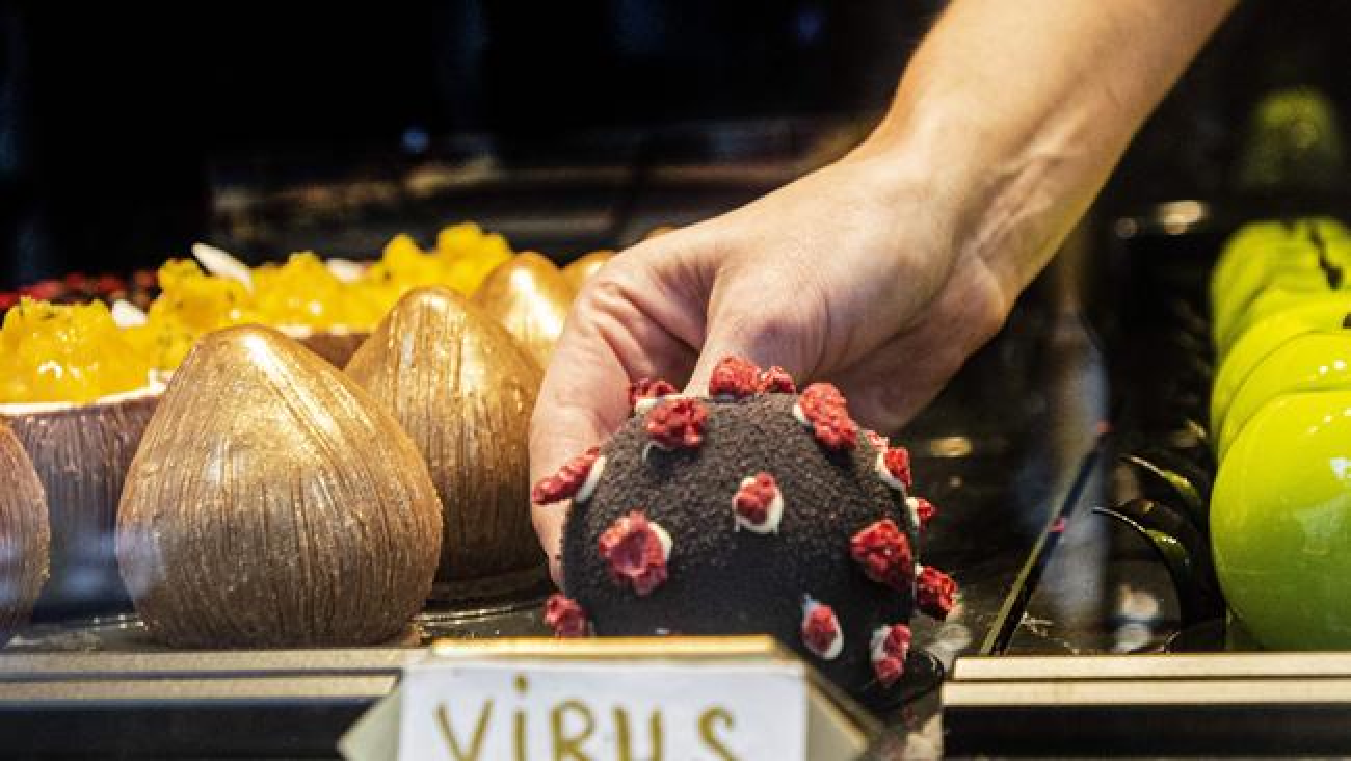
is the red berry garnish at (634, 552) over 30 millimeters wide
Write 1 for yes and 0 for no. 0
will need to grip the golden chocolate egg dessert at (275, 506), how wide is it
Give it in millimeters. 63 millimeters
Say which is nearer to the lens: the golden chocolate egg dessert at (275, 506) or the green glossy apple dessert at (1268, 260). the golden chocolate egg dessert
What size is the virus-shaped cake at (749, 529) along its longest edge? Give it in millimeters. 75 millimeters
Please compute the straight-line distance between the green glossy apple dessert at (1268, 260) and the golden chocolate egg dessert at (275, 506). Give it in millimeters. 378 millimeters
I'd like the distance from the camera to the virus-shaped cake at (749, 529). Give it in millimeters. 538 millimeters
